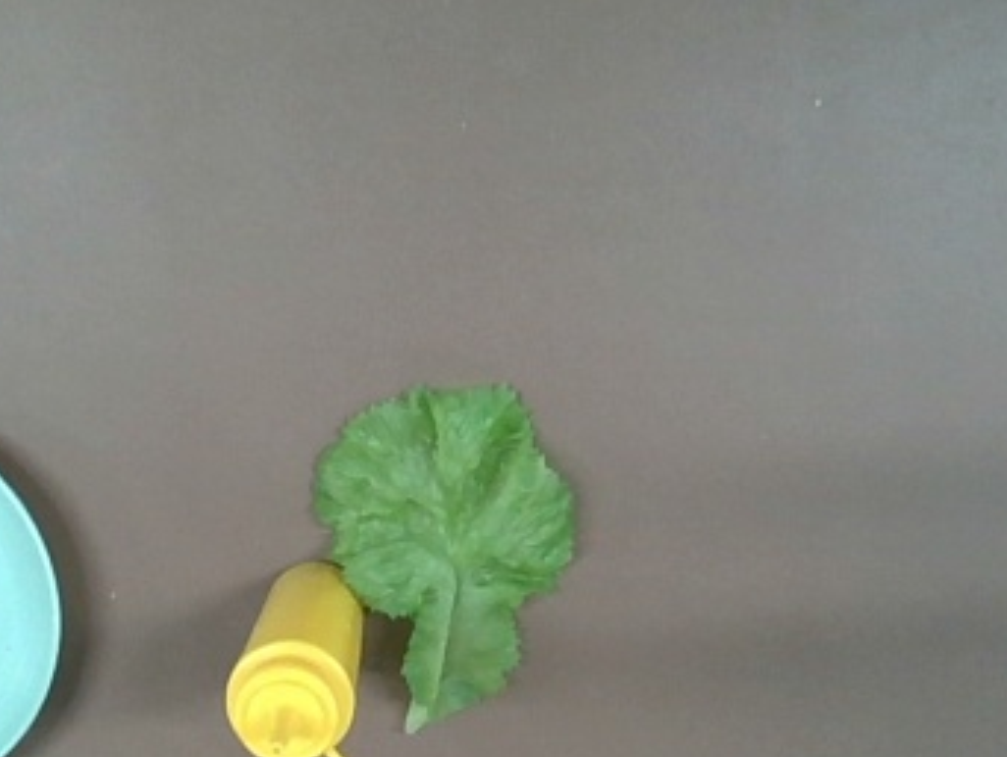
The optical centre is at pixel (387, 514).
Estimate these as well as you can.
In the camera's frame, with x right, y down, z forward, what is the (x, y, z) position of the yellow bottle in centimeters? (-3.4, 6.1, 40.9)
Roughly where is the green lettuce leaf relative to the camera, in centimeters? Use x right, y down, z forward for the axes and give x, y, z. (2.6, -0.6, 53.3)
